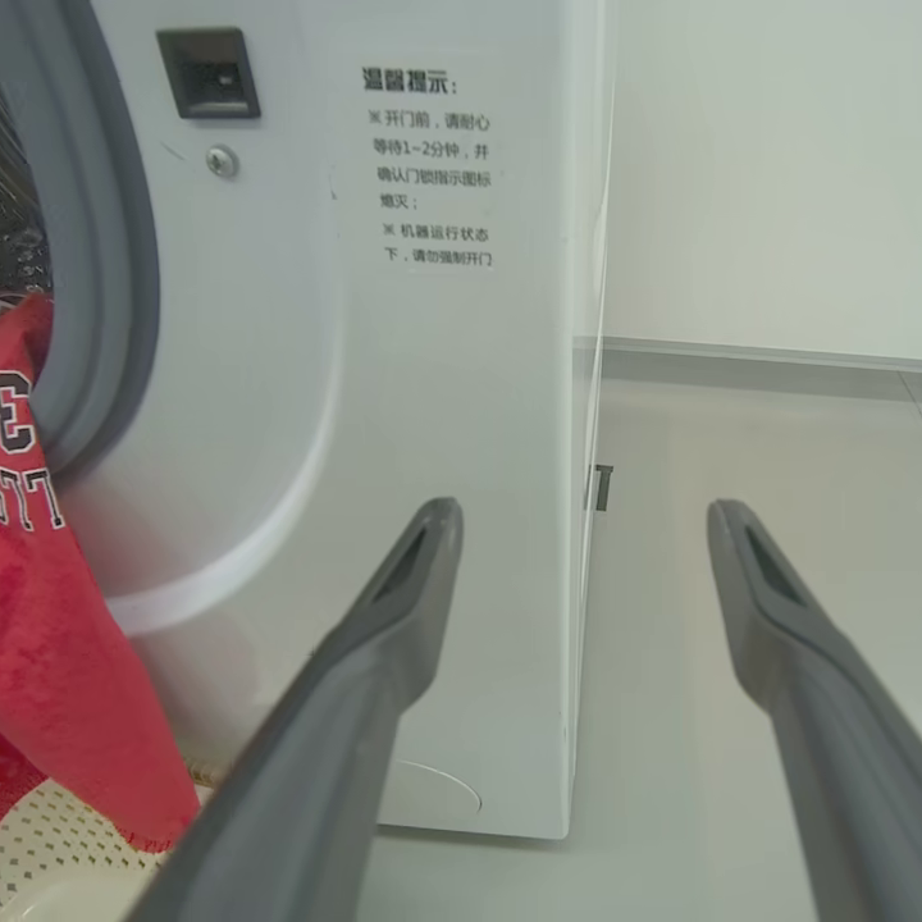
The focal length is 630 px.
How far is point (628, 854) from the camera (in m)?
0.423
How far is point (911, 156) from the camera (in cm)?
65.9
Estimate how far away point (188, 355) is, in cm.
20.7
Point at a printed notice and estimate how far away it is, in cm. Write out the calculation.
Position in the image: (425, 170)
Edges: (414, 271), (426, 60)
Size in the image = √((426 - 414)² + (271 - 60)²) = 211 px
Actual size ≈ 4.7 cm
Distance = focal length · actual size / size in the image = 630 · 4.7 / 211 = 14.0 cm
